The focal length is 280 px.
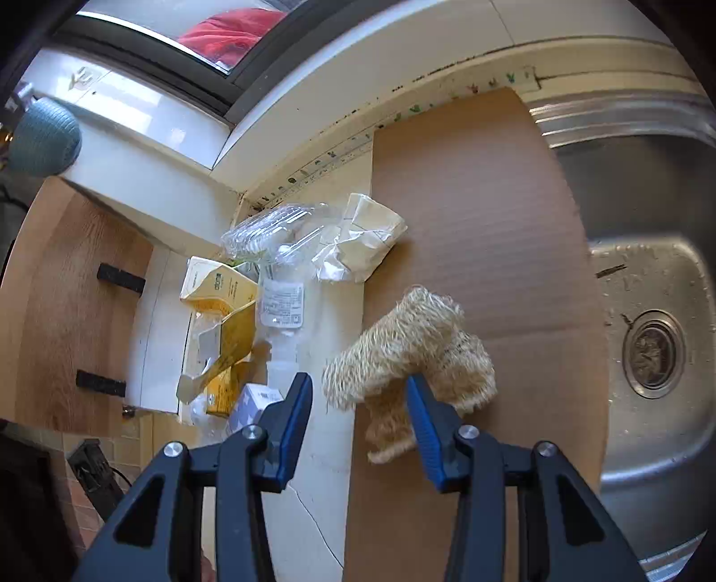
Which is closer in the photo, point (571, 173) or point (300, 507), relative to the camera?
point (571, 173)

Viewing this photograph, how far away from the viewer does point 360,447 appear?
169 millimetres

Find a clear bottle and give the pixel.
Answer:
(282, 309)

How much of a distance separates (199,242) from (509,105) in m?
0.415

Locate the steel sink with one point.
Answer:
(654, 286)

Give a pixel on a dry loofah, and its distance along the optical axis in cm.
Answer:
(412, 345), 11.9 cm

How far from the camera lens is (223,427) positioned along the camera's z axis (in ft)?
0.996

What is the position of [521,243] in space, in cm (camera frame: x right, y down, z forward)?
(9.5, -3.7, 13.8)

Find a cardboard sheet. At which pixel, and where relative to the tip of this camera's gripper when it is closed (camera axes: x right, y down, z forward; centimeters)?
(483, 215), offset (8.0, -9.6, 2.9)

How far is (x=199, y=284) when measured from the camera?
0.264 metres

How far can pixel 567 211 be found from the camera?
0.398 feet

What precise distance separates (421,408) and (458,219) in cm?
12.9

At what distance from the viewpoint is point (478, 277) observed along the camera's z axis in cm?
15.1

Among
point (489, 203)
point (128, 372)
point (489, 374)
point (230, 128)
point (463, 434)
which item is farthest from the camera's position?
point (230, 128)

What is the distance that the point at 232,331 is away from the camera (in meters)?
0.225

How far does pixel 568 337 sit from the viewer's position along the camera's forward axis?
0.109 m

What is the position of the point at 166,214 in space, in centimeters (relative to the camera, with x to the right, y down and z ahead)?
(-26.2, -12.5, 28.7)

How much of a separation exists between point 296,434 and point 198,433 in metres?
0.398

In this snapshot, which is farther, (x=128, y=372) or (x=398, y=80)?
(x=128, y=372)

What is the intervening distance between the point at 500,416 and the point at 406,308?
0.076 m

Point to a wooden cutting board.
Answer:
[67, 314]

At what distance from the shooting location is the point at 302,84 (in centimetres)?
21.3
